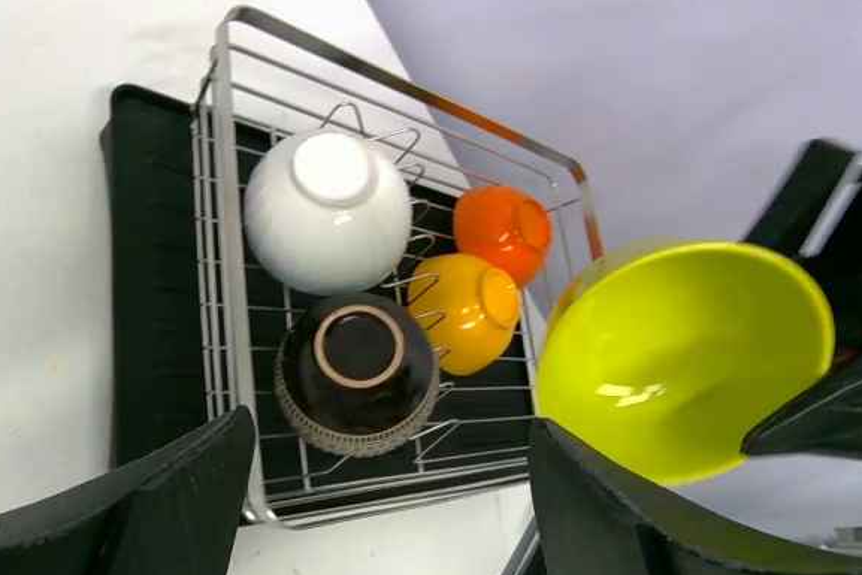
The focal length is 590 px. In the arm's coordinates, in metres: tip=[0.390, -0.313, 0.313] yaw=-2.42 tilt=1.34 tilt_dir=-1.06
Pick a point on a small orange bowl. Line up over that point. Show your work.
Small orange bowl: at (502, 227)
Where the gripper would land: (78, 514)
Gap right in the image ≈ 0.278 m
Gap up in the image ≈ 0.279 m
Image right, in the arm's axes = (cos(yaw), sin(yaw)) = (cos(-2.42), sin(-2.42)) = (-0.751, -0.661)
Image up, in the arm's axes = (-sin(yaw), cos(yaw)) = (0.661, -0.751)
Move = gap right * image right + gap up * image up = 0.278 * (-0.751, -0.661) + 0.279 * (0.661, -0.751) = (-0.024, -0.393) m
Goal = tip + move = (0.390, -0.313) + (-0.024, -0.393) = (0.366, -0.706) m
Distance to move = sqrt((-0.024)^2 + (-0.393)^2) = 0.394 m
Lined up to begin with (within 0.02 m)? 0.394 >= 0.02, so no
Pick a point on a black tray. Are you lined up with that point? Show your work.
Black tray: at (144, 138)
Where the gripper would land: (78, 514)
Gap right in the image ≈ -0.022 m, after correcting for the viewing angle (in raw pixels, the point is right of the landing spot)
Gap up in the image ≈ 0.244 m
Image right, in the arm's axes = (cos(yaw), sin(yaw)) = (cos(-2.42), sin(-2.42)) = (-0.751, -0.661)
Image up, in the arm's axes = (-sin(yaw), cos(yaw)) = (0.661, -0.751)
Move = gap right * image right + gap up * image up = -0.022 * (-0.751, -0.661) + 0.244 * (0.661, -0.751) = (0.178, -0.169) m
Goal = tip + move = (0.390, -0.313) + (0.178, -0.169) = (0.568, -0.482) m
Distance to move = sqrt(0.178^2 + (-0.169)^2) = 0.245 m
Lined up (within 0.02 m)? 0.245 >= 0.02, so no
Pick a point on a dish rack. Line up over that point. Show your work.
Dish rack: at (469, 451)
Where the gripper would land: (78, 514)
Gap right in the image ≈ 0.295 m
Gap up in the image ≈ 0.079 m
Image right, in the arm's axes = (cos(yaw), sin(yaw)) = (cos(-2.42), sin(-2.42)) = (-0.751, -0.661)
Image up, in the arm's axes = (-sin(yaw), cos(yaw)) = (0.661, -0.751)
Move = gap right * image right + gap up * image up = 0.295 * (-0.751, -0.661) + 0.079 * (0.661, -0.751) = (-0.169, -0.254) m
Goal = tip + move = (0.390, -0.313) + (-0.169, -0.254) = (0.221, -0.567) m
Distance to move = sqrt((-0.169)^2 + (-0.254)^2) = 0.305 m
Lined up to begin with (within 0.02 m)? 0.305 >= 0.02, so no
